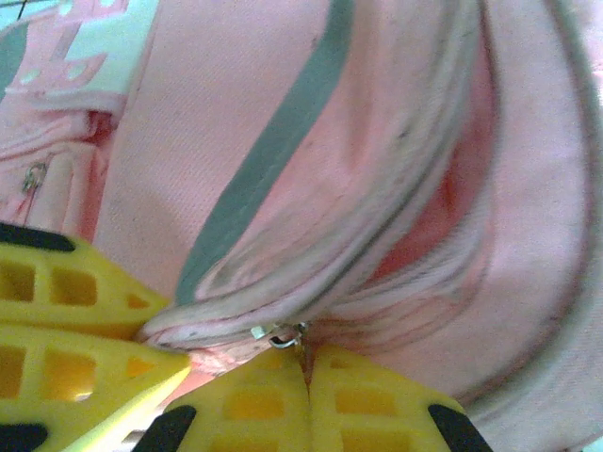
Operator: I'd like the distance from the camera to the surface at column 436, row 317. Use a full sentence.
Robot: From the viewpoint of this photo, the surface at column 436, row 317 is 0.096 m away.
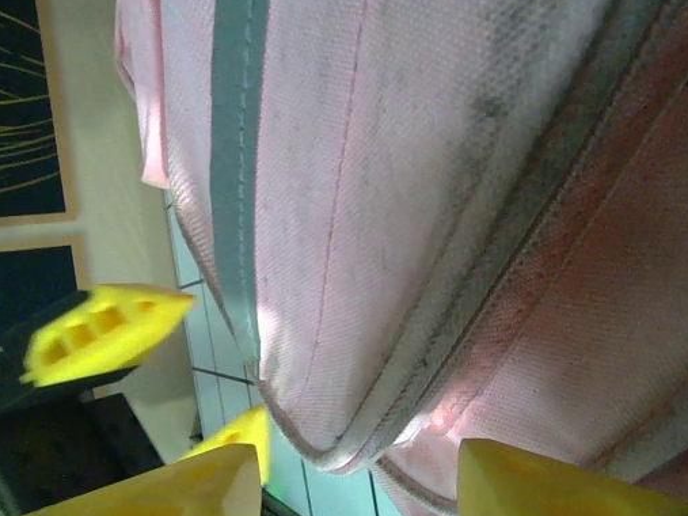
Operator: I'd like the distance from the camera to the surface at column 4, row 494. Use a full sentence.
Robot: From the viewpoint of this photo, the surface at column 4, row 494 is 0.198 m away.
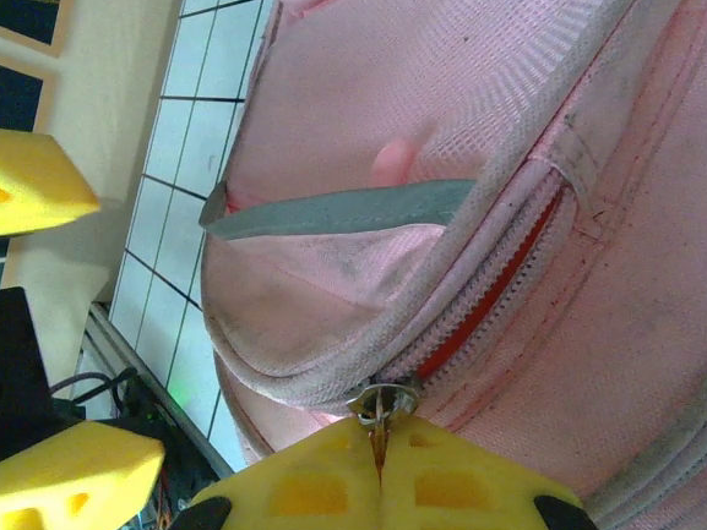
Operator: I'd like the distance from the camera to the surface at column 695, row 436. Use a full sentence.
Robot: From the viewpoint of this photo, the surface at column 695, row 436 is 0.105 m away.
